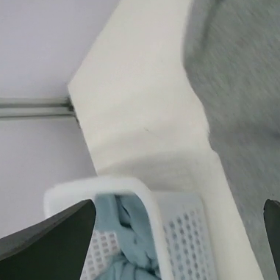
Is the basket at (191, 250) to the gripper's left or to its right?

My answer: right.

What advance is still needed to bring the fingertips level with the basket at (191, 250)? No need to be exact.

It's 4 centimetres.

